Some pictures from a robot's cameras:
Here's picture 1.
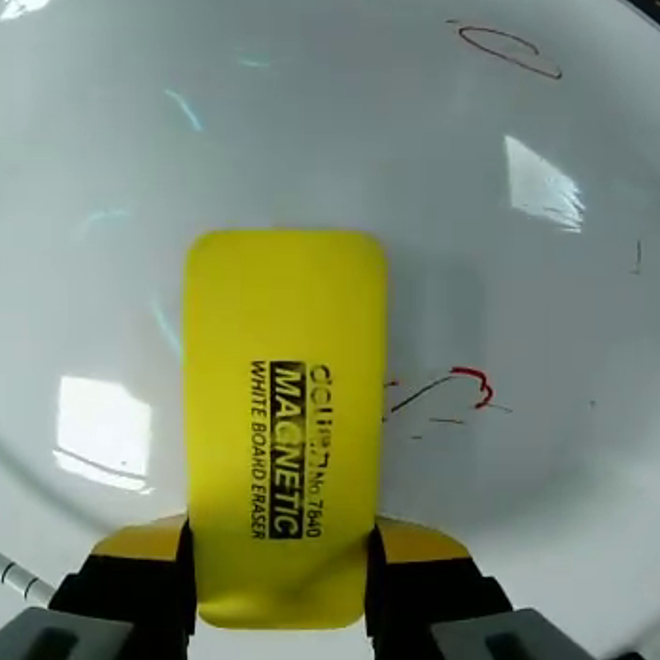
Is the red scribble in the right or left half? Right
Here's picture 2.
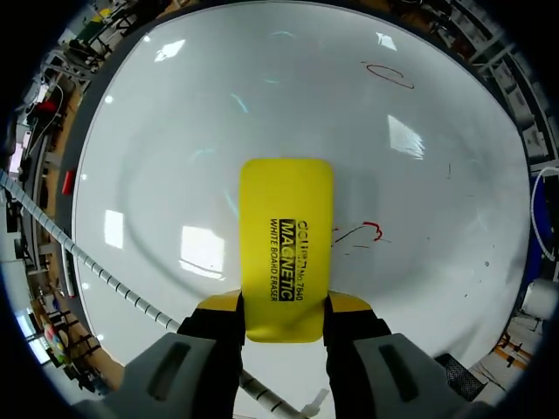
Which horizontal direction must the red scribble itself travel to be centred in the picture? Left
